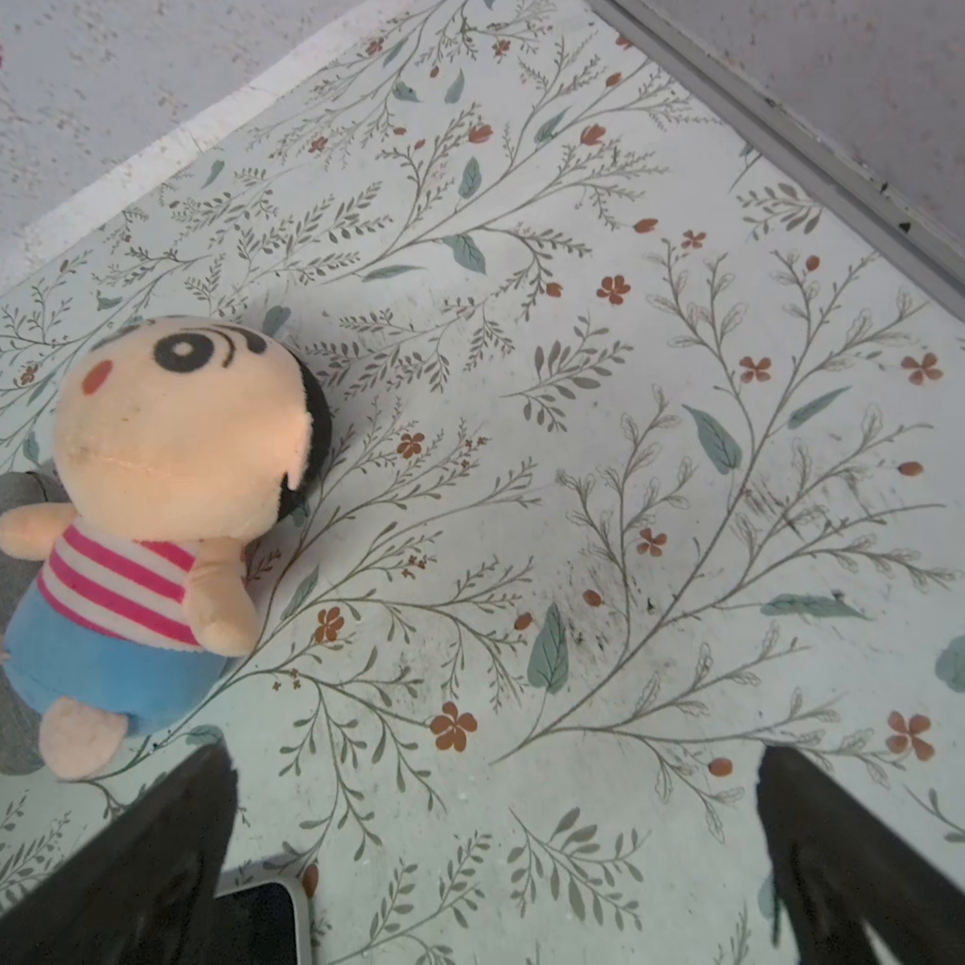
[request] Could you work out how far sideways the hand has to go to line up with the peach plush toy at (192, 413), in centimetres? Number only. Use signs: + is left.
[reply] +12.5
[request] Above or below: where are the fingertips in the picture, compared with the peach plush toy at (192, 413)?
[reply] below
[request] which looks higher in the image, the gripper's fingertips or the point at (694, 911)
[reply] the gripper's fingertips
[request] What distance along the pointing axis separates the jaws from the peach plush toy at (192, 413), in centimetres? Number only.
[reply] 13.9
